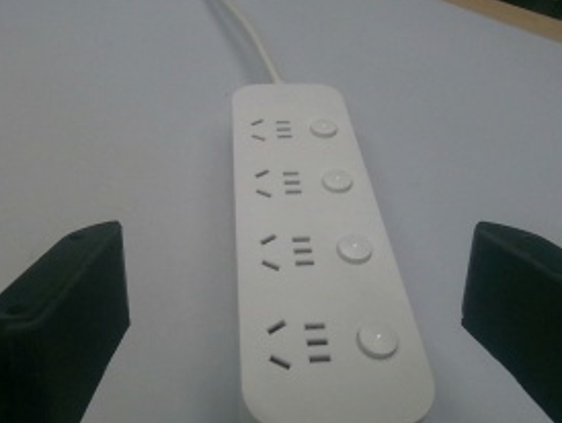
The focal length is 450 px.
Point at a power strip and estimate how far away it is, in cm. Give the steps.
Location: (325, 257)
Endpoints: (238, 276), (398, 271)
Span in the image = sqrt((398 - 238)^2 + (276 - 271)^2) = 160 px
Actual span ≈ 6.6 cm
Distance from the camera = focal length * actual span / span in the image = 450 * 6.6 / 160 = 18.6 cm
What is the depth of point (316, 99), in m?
0.263
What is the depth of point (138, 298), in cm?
20.8
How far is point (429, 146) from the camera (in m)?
0.290
